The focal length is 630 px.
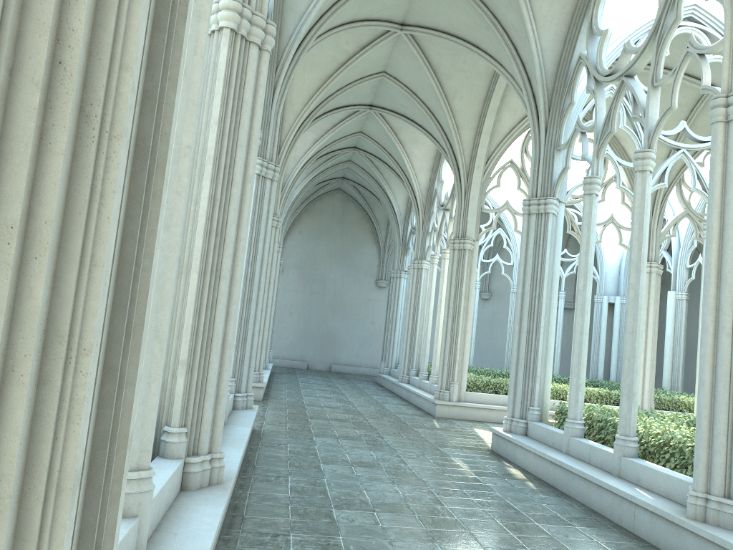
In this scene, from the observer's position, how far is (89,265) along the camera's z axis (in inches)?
46.8

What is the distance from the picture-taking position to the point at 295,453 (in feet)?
27.0

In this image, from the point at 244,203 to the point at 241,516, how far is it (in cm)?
259

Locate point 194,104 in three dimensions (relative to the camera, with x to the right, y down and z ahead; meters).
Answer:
(-0.93, -0.92, 3.43)

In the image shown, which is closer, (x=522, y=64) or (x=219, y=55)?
(x=219, y=55)

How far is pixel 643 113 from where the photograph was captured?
7.55 m

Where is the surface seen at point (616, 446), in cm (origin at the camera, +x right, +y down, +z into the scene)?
(278, 190, 704)

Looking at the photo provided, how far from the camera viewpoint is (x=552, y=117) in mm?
10176

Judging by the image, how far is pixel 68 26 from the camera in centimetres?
115

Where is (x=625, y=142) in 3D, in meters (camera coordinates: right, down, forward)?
(6.23, -3.17, 15.25)

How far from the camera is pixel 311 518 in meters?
5.46

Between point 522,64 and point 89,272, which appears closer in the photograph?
point 89,272

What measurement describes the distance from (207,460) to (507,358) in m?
19.8

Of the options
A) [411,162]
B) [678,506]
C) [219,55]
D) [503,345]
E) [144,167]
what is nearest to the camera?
[144,167]

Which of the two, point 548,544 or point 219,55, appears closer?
point 219,55

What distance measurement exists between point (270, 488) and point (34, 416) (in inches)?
218

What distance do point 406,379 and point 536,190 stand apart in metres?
9.75

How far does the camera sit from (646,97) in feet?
25.4

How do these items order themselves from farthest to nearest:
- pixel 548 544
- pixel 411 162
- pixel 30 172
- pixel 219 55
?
pixel 411 162
pixel 548 544
pixel 219 55
pixel 30 172

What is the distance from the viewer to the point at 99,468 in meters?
1.52

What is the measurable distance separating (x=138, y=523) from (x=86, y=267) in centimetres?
242

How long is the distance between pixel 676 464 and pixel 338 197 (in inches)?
853

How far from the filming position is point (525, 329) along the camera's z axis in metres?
9.94
